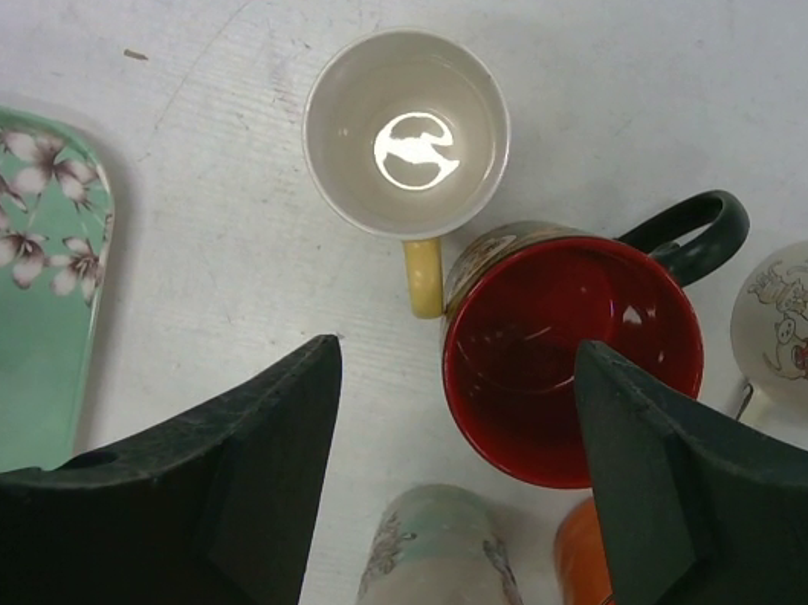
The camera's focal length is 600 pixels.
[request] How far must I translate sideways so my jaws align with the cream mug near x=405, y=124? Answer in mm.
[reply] left: 31
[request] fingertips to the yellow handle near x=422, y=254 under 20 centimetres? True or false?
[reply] true
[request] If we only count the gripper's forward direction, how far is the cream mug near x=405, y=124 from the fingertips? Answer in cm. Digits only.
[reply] 19.0
